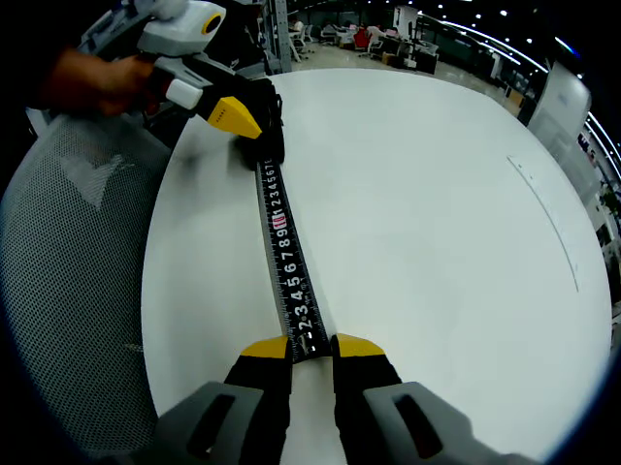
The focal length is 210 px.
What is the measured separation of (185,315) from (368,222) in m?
0.171

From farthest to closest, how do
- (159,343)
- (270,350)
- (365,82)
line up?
(365,82) → (159,343) → (270,350)

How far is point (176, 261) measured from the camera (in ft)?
0.517

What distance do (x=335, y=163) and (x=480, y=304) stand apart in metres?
0.201

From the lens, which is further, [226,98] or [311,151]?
[311,151]

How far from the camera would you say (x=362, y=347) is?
0.090 meters

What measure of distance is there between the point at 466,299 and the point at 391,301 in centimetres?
7.1

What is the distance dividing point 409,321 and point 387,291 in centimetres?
2.9

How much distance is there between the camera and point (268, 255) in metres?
0.152

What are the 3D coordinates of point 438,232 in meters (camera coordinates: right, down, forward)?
(0.113, -0.006, 0.162)

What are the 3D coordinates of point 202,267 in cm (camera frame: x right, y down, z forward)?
(-9.4, 2.4, 15.4)

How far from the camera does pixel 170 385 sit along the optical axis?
103mm

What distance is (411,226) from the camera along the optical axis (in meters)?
0.167

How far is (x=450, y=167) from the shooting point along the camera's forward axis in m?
0.208

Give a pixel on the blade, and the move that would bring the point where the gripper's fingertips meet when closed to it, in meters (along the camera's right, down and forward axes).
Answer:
(283, 237), offset (-0.026, -0.063, 0.025)

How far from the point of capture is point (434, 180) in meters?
0.195

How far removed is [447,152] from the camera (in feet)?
0.735

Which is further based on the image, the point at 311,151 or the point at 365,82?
the point at 365,82
